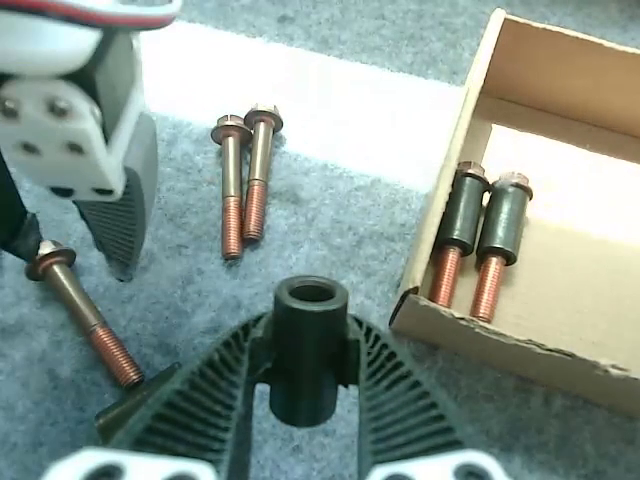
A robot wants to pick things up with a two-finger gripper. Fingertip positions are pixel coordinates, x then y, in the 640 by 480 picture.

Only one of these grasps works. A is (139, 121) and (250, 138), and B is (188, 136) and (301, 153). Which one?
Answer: B

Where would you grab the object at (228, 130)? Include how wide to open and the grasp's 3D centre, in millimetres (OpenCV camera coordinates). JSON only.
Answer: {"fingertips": [[198, 177], [291, 187]], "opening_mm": 46, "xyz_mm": [-42, -29, 221]}

